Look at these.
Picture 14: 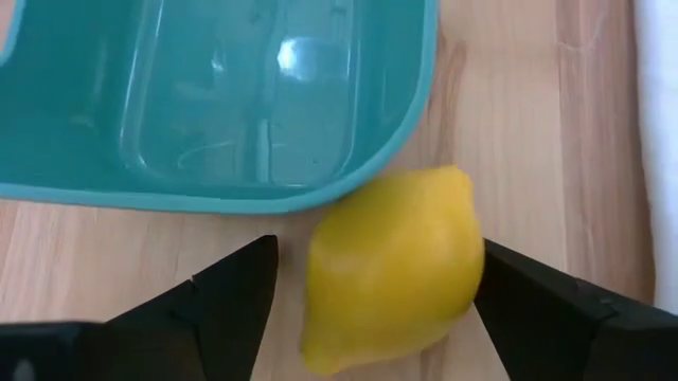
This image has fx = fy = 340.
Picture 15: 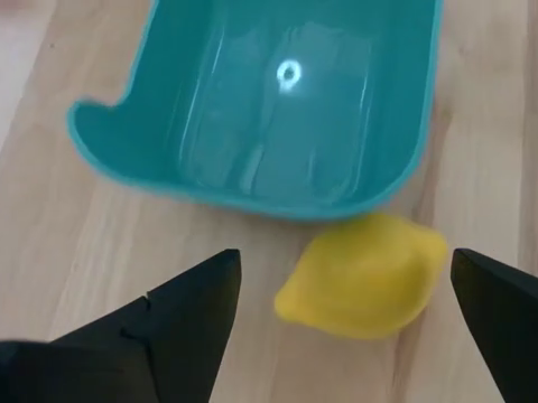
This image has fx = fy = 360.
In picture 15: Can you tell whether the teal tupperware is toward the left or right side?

left

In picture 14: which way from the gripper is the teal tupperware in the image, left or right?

left

